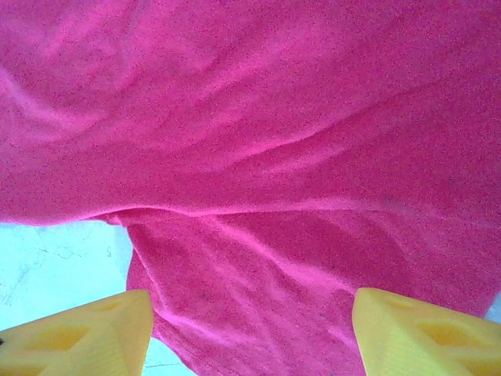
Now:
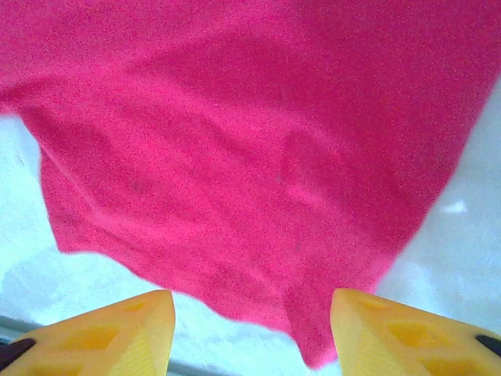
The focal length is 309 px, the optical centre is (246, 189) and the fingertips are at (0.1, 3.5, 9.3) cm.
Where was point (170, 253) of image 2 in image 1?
[219, 352]
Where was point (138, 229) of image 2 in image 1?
[198, 329]
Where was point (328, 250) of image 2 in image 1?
out of view
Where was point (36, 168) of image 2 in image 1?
[126, 265]
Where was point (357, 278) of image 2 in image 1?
out of view
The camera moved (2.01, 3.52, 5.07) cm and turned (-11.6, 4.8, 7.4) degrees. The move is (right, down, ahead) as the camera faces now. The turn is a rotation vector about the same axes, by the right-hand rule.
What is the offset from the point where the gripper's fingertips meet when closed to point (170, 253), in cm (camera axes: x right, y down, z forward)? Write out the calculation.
Match in image 1: (219, 352)
Lens distortion: small
With the camera's turn undone = (219, 352) rotated by (11.6, -4.8, -7.4) degrees = (212, 283)
Disparity in x = 212 − 170 = 42 px
Pixels from centre = 212 − 246 = -34 px
Depth = (focal length × move right − pixels from centre × move ahead) / disparity = (309 × 2.01 − (-34) × 5.07) / 42 = (621.09 − (-172.38)) / 42 = 793.47 / 42 = 18.9 cm
Right of the camera = (x − centre x) × depth / focal length = (170 − 246) × 18.9 / 309 = -4.6 cm
Down from the camera = (y − centre y) × depth / focal length = (253 − 189) × 18.9 / 309 = 3.9 cm
From the fingertips = (right, down, depth) − fingertips = (-4.6, 3.9, 18.9) − (0.1, 3.5, 9.3) = (-4.7, 0.4, 9.6) cm
If I closed now, would that point be between the fingertips? no
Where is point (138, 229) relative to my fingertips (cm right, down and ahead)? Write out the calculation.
Match in image 1: (198, 329)
Lens distortion: small
With the camera's turn undone = (198, 329) rotated by (11.6, -4.8, -7.4) degrees = (189, 267)
Disparity in x = 189 − 138 = 51 px
Pixels from centre = 189 − 246 = -57 px
Depth = (focal length × move right − pixels from centre × move ahead) / disparity = (309 × 2.01 − (-57) × 5.07) / 51 = (621.09 − (-288.99)) / 51 = 910.08 / 51 = 17.8 cm
Right of the camera = (x − centre x) × depth / focal length = (138 − 246) × 17.8 / 309 = -6.2 cm
Down from the camera = (y − centre y) × depth / focal length = (229 − 189) × 17.8 / 309 = 2.3 cm
From the fingertips = (right, down, depth) − fingertips = (-6.2, 2.3, 17.8) − (0.1, 3.5, 9.3) = (-6.3, -1.2, 8.5) cm
If I closed now, would that point be between the fingertips? no
